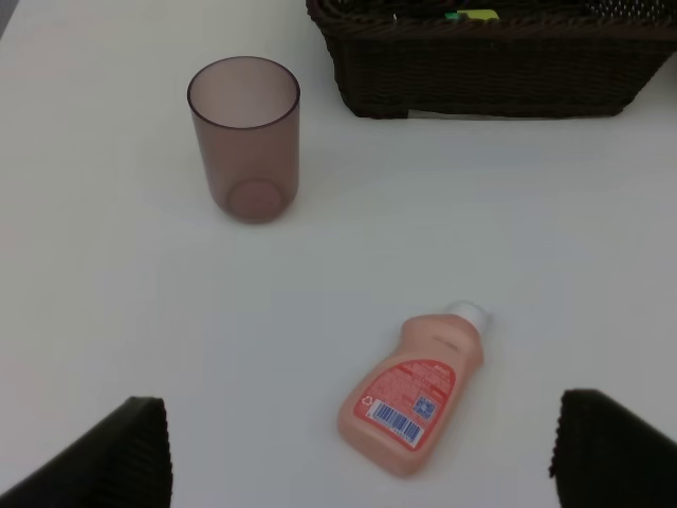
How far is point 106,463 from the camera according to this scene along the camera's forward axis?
3.75 inches

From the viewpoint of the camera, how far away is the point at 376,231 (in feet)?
1.534

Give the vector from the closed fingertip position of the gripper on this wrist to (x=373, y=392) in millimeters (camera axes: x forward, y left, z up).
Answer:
(238, -14, -45)

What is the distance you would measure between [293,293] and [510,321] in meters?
0.146

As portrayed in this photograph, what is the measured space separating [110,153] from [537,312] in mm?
337

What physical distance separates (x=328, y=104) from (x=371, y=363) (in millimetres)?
240

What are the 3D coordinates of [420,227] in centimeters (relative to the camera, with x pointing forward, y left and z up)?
(47.1, -5.6, 2.3)

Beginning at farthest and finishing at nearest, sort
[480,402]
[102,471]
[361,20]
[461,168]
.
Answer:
[461,168], [361,20], [480,402], [102,471]

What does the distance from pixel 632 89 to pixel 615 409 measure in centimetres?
46.7

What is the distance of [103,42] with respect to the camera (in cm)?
56.9

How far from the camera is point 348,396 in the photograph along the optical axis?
1.288 feet

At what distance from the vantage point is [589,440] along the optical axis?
107mm

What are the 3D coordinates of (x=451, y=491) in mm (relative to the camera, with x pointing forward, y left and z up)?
(363, -60, -131)

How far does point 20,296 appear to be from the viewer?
16.56 inches

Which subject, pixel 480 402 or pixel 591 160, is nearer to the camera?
pixel 480 402

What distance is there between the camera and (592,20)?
45.1 cm

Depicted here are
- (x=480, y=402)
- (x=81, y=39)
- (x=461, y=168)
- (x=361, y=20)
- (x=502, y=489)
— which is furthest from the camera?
(x=81, y=39)

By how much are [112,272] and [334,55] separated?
8.87 inches

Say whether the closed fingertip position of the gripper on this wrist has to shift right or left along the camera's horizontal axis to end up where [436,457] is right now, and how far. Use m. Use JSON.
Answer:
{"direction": "right", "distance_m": 0.050}

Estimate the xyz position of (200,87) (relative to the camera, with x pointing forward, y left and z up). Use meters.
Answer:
(0.407, 0.090, 0.108)

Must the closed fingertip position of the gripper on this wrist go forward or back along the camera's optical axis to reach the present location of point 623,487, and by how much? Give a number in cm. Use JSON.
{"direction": "back", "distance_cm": 2.7}

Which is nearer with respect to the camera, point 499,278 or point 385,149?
point 499,278

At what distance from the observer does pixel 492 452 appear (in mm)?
377

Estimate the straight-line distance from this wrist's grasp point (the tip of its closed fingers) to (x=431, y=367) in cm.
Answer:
25.4

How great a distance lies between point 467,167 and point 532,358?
167 millimetres

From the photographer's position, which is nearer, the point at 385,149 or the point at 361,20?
the point at 361,20

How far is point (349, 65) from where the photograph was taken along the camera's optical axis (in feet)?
1.569
